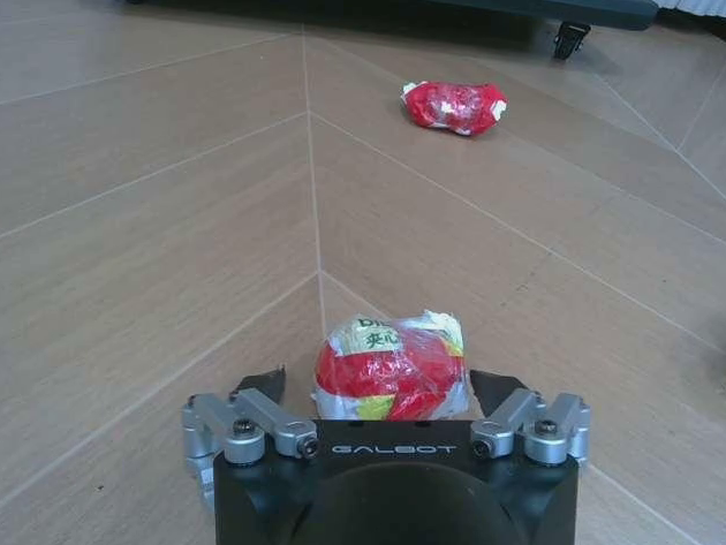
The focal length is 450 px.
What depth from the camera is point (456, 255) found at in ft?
1.014

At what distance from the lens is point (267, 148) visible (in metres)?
0.357

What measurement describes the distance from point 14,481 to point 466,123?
397 mm

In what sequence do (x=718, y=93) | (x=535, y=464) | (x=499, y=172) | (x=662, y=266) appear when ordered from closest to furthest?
(x=535, y=464), (x=662, y=266), (x=499, y=172), (x=718, y=93)

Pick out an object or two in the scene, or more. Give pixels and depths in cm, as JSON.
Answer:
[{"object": "crumpled red-and-white wrapper", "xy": [390, 365], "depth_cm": 18.3}]

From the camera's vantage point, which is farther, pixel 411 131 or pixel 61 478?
pixel 411 131

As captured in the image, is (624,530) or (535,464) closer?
(535,464)

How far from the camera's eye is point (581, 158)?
0.440 m

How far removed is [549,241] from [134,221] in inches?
11.33

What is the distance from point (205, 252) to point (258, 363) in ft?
0.274

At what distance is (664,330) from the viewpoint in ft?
0.969

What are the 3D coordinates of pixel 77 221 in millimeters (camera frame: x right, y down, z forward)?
(-172, -31, 268)

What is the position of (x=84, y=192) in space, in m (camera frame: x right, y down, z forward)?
(-0.179, -0.051, 0.286)

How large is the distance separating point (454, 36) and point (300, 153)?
39.1 cm

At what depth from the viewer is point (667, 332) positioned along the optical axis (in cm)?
29.4

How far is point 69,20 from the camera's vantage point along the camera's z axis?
45.1 centimetres

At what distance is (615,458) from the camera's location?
22.6 cm

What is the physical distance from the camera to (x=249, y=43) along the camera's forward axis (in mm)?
488
